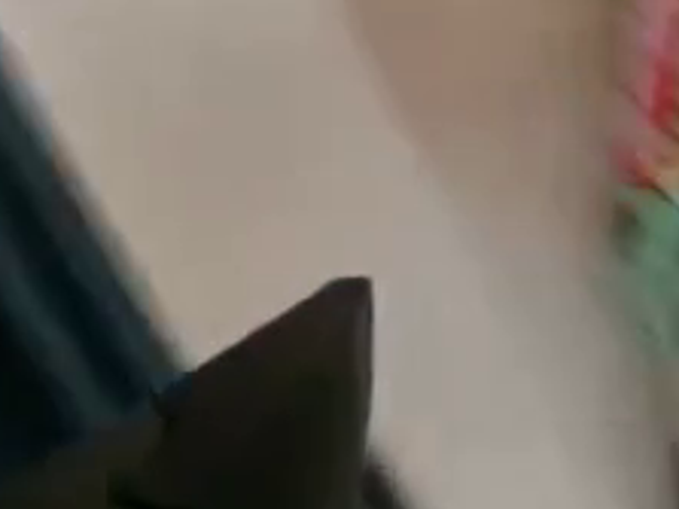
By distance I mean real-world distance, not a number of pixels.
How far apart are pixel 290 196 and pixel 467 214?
2.3 cm

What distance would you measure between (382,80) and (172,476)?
6.8 cm

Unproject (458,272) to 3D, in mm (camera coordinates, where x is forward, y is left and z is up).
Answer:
(132, -16, -2)

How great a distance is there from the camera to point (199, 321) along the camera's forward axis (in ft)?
0.46

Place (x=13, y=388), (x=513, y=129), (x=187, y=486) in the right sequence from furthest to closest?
(x=13, y=388) → (x=513, y=129) → (x=187, y=486)

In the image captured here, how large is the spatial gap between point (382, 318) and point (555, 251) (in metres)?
0.03

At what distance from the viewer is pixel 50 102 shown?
13.1 cm

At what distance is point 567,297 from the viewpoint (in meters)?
0.13

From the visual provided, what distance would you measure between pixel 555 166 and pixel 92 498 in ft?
0.25

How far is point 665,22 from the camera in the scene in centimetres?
10.3

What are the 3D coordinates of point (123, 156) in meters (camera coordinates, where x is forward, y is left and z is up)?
(0.133, 0.027, 0.013)

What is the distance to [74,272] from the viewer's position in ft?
0.45

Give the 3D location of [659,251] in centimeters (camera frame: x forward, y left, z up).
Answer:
(11.4, -3.8, 0.0)

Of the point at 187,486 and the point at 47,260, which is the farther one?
the point at 47,260

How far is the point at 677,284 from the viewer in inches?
4.54

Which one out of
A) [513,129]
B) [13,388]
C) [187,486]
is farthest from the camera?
[13,388]

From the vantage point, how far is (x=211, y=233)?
0.443 feet

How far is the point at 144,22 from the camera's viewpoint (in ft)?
0.41

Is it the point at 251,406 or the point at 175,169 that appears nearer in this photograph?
the point at 251,406

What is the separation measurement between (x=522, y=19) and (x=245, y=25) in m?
0.03

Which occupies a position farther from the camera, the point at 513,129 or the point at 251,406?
the point at 513,129

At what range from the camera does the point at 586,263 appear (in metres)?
0.13

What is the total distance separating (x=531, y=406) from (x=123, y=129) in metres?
0.07
